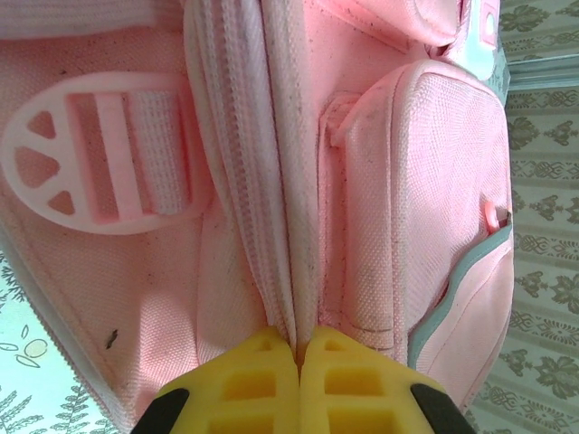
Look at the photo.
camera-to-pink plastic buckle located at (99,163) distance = 8 cm
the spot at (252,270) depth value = 9 cm
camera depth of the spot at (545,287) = 61 cm
